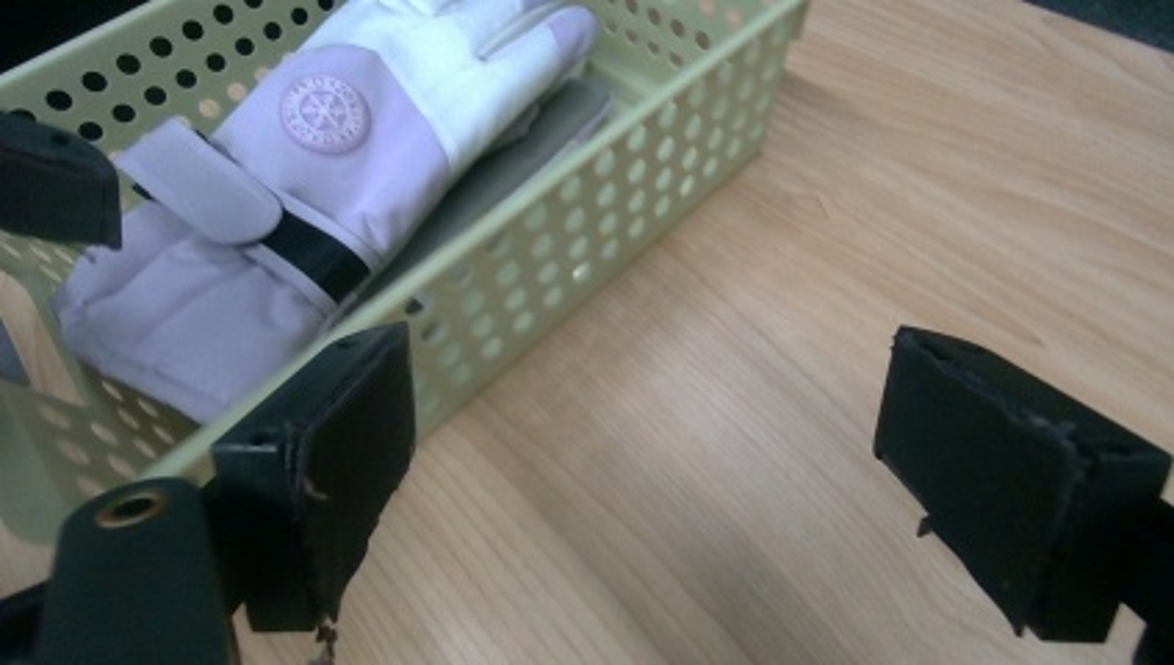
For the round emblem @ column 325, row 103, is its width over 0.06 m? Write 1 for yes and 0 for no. 0
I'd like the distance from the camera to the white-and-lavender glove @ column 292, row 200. 20.0 cm
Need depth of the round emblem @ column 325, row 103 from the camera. 21.3 cm
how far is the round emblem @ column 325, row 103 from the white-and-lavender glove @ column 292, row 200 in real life 4.0 cm
